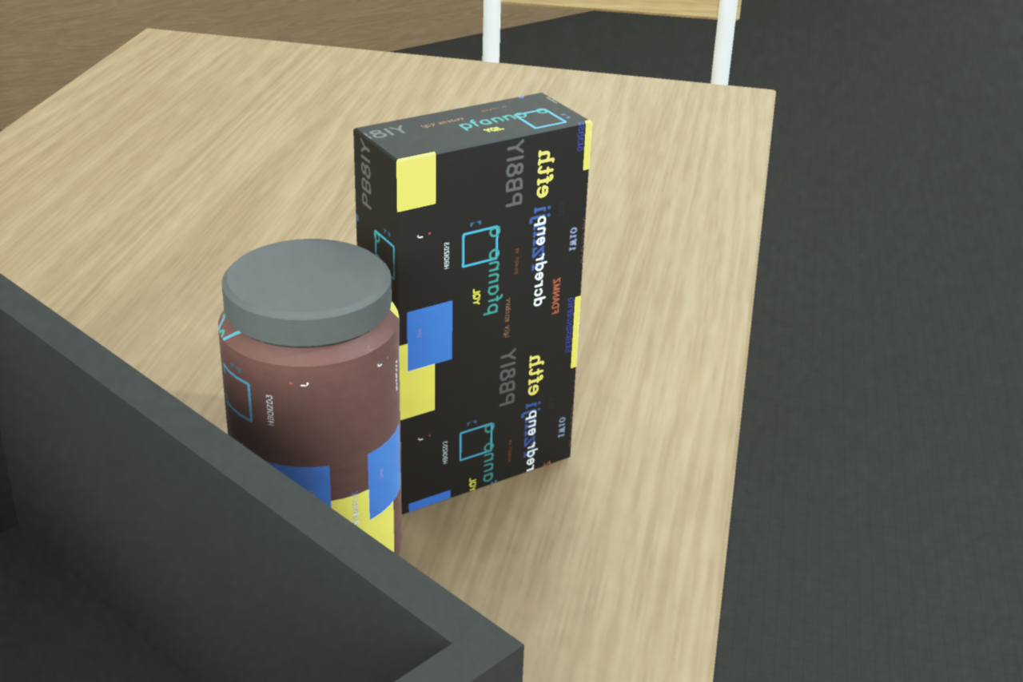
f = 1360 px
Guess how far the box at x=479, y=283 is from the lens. 572 mm
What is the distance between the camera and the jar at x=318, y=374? 500 mm
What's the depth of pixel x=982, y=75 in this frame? 3911 mm
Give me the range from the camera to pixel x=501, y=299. 583 mm
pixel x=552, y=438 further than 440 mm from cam yes
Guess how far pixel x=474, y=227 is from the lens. 557 mm
